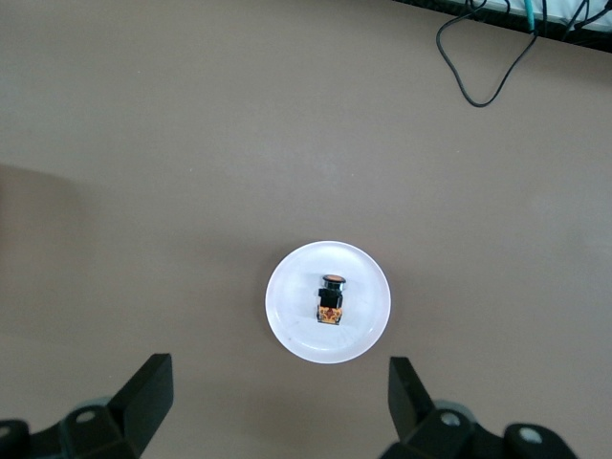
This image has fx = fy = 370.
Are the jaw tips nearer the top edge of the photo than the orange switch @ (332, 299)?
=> No.
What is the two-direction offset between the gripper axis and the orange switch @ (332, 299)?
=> Go 48 millimetres to the right and 80 millimetres down.
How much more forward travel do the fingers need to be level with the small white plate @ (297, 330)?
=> 387 millimetres forward.
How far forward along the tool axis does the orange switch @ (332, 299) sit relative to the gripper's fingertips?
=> 358 millimetres forward.
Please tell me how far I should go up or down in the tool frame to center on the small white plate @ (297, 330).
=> It's 137 millimetres down in the gripper's frame.
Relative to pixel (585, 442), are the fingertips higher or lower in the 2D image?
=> In the 2D image, the fingertips appear higher than pixel (585, 442).
